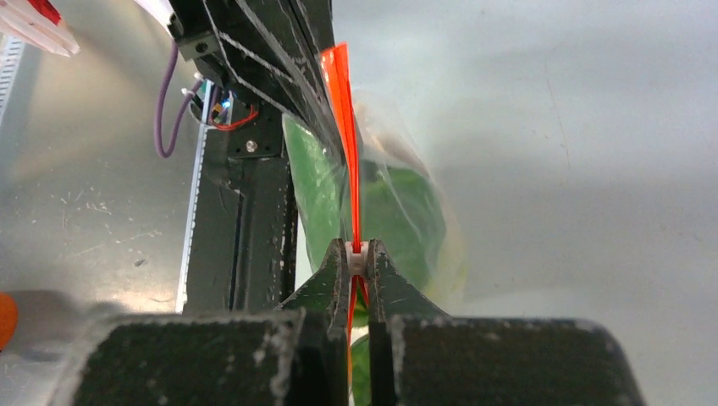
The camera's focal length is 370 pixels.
### Can you tell me whether pixel x=688, y=346 or pixel x=624, y=32 is closer to the camera? Answer in a sentence.
It's pixel x=688, y=346.

### How far off is pixel x=102, y=21 from whoever took this picture? Answer in a sentence.
Its depth is about 0.577 meters.

### Check whether the distance from the camera to pixel x=153, y=108 is below 1 meter. (Y/N)
Y

